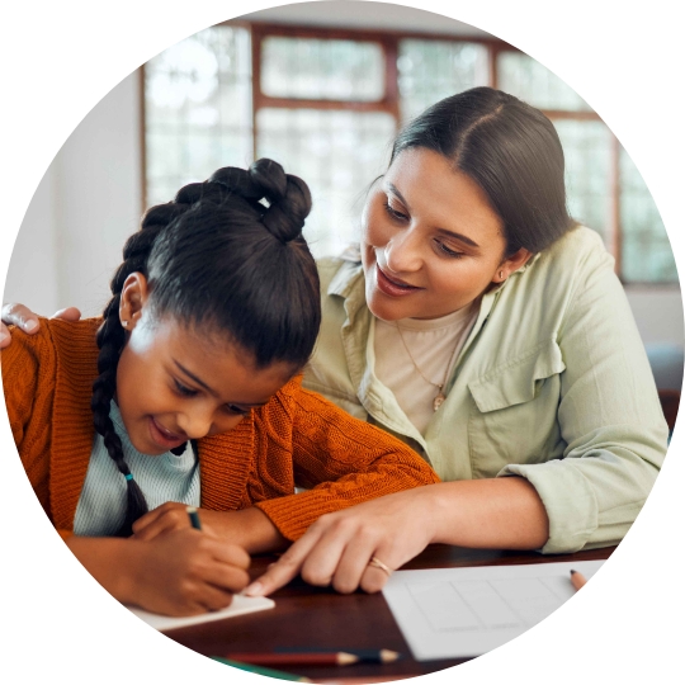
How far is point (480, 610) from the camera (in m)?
0.527
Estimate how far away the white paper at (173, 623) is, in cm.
49.1
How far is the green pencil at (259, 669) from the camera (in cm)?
45.7
